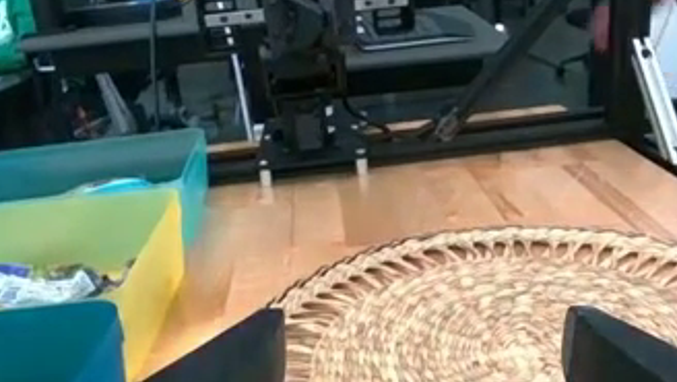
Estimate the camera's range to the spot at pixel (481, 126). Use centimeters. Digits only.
79.0
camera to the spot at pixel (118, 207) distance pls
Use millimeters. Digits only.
562
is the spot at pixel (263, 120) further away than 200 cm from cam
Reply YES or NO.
NO
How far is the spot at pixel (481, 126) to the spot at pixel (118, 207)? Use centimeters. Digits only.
42.9
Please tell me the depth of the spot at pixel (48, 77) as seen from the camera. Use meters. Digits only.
1.109
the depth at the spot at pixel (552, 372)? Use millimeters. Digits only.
363
